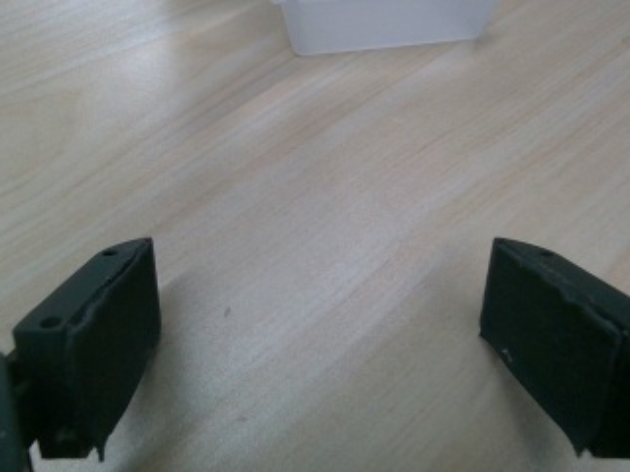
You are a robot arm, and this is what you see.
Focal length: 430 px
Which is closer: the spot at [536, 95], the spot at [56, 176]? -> the spot at [56, 176]
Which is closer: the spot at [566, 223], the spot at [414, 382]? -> the spot at [414, 382]
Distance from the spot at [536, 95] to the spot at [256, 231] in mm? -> 107 mm
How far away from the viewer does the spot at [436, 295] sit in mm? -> 110 mm
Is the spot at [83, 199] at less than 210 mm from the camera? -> yes
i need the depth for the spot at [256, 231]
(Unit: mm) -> 115 mm
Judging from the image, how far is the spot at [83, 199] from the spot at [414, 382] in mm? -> 99 mm
